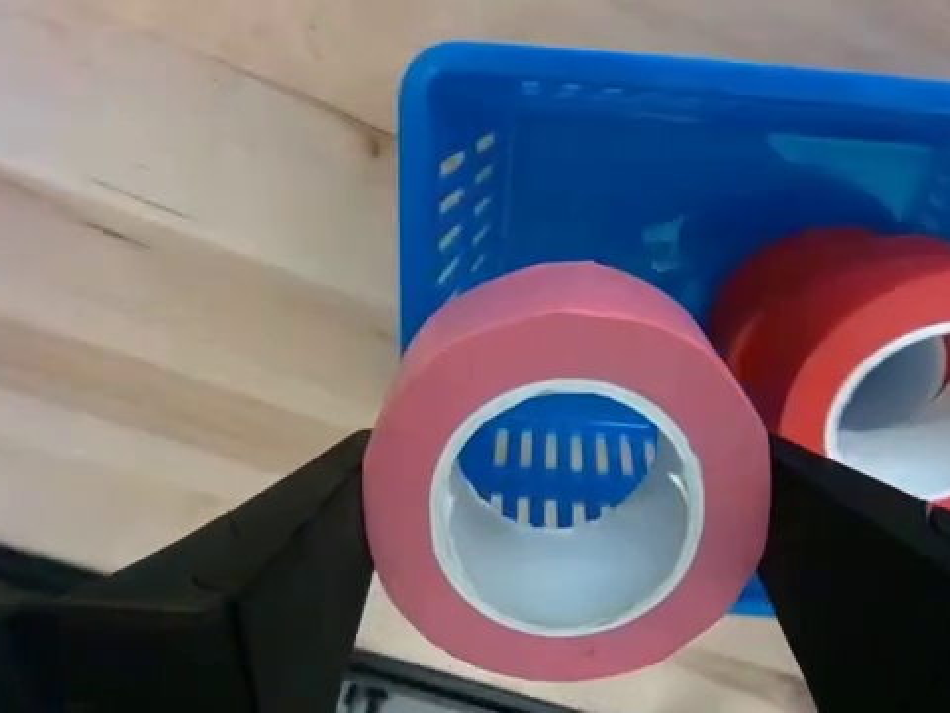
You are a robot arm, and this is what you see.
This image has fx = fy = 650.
Is the gripper more to the left than the red tape roll seen at (921, 367) is?
yes

How far forward along the gripper's pointing direction does the blue slotted plastic basket seen at (535, 137) sit relative to the gripper's fingertips in centimeters? A rough figure will do. Say it as you would aloud.
seven centimetres

To center the blue slotted plastic basket seen at (535, 137) on the gripper's axis, what sideways and vertical motion is required in centimeters? A rough figure will do. Say it as you would aloud.
one centimetre to the left, then five centimetres up

Determine the axial distance between the fingertips and the pink tape roll seen at (570, 466). In centimeters, please. A rough figure will do. Say it as you would aloud.
seven centimetres

Are the gripper and the pink tape roll seen at (570, 466) aligned to within 3 centimetres?
no

